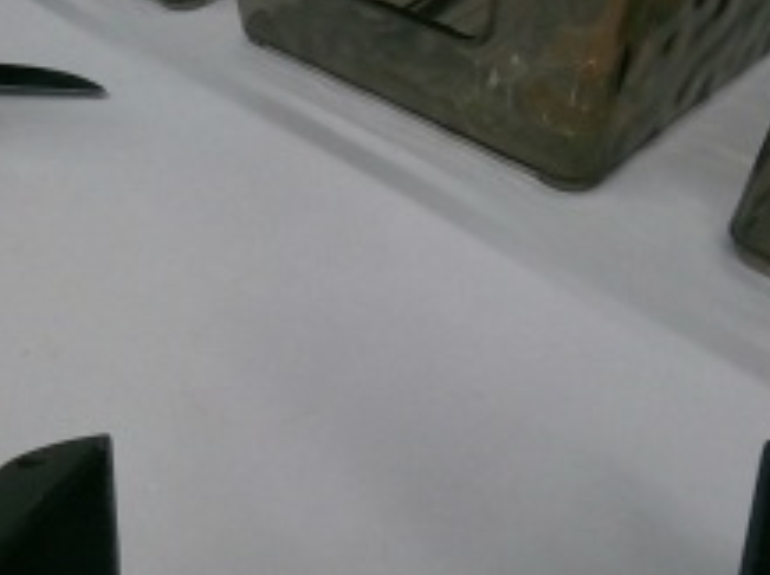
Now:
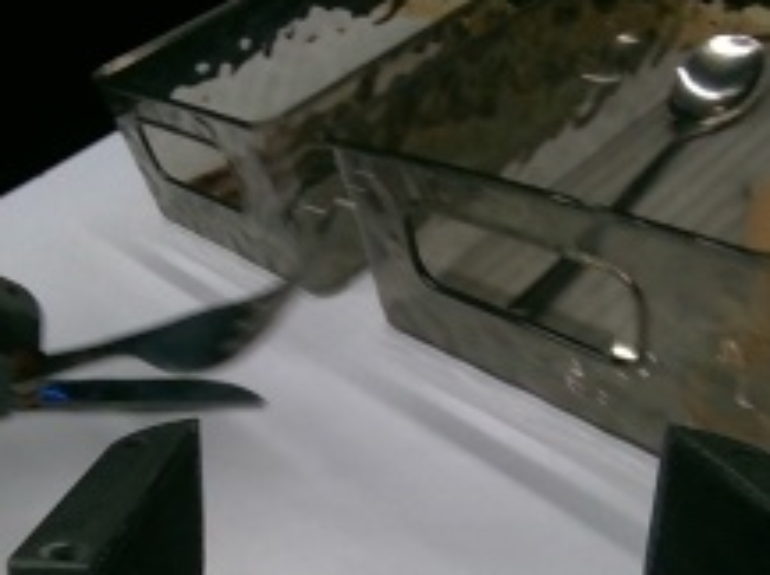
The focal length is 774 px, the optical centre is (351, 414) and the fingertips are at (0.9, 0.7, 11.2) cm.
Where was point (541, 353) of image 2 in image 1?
[400, 57]
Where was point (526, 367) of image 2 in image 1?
[381, 73]
